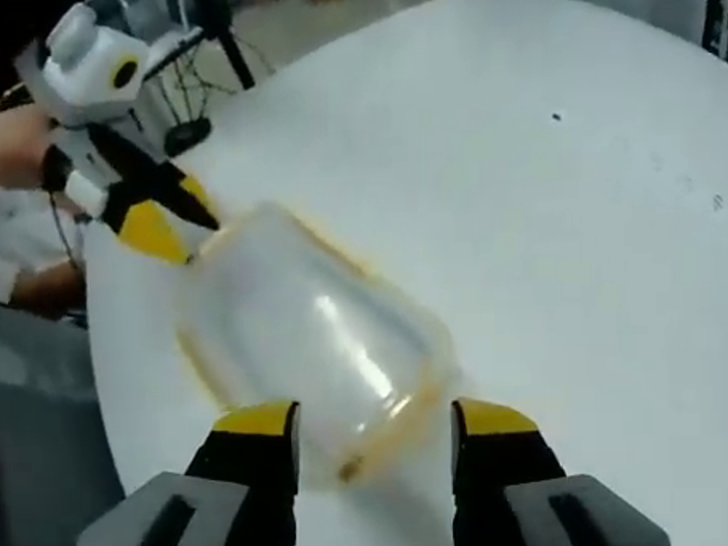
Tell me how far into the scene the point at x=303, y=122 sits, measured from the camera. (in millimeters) Roughly 418 mm.
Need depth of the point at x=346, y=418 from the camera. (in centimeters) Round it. Roughly 21 cm from the viewpoint.
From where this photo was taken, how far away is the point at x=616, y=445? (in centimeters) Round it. About 15 cm from the camera.
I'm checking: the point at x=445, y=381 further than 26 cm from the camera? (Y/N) N
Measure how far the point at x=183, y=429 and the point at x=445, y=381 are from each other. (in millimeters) I get 213 mm.
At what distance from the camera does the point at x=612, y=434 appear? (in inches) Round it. Looks like 6 in.
